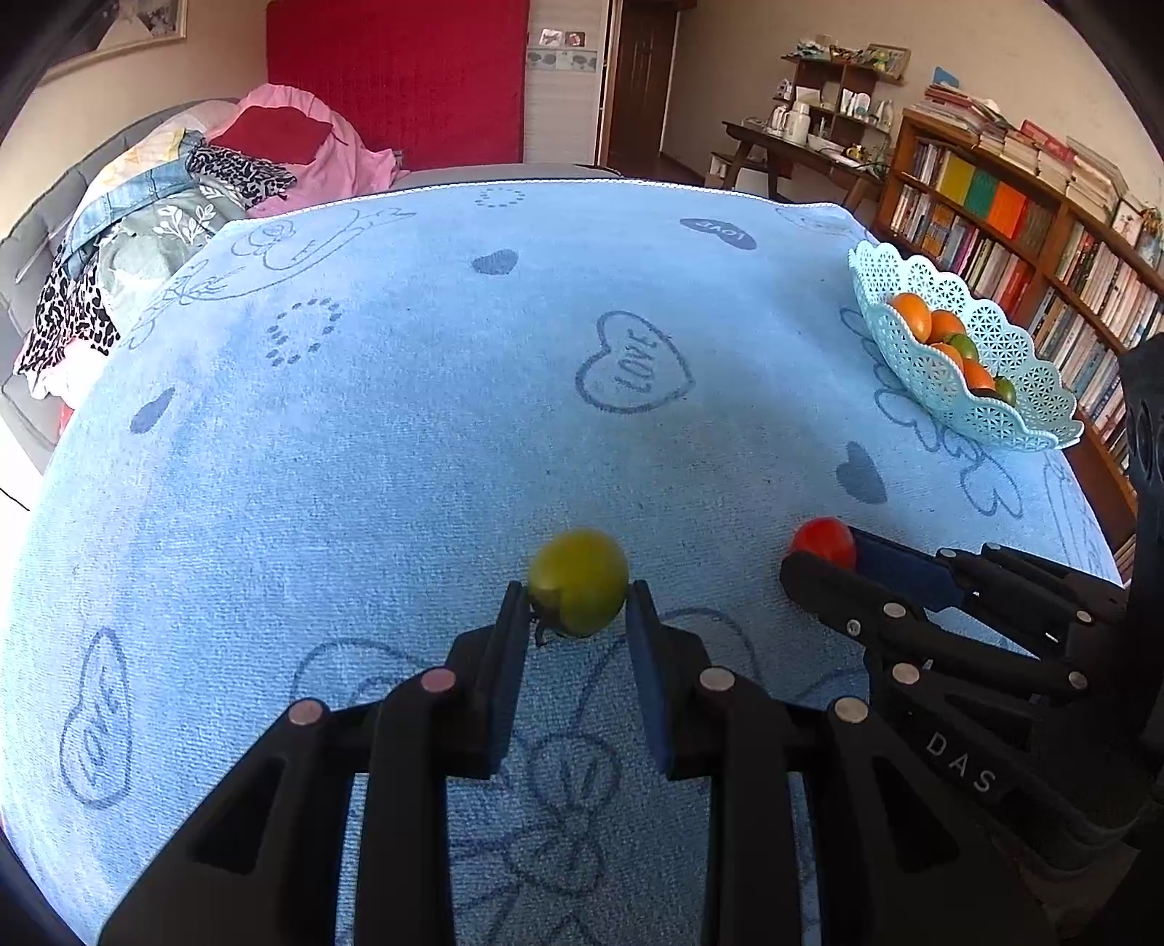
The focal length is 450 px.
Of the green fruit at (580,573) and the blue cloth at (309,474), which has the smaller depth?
green fruit

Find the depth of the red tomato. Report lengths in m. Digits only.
0.140

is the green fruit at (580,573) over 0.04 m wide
Nope.

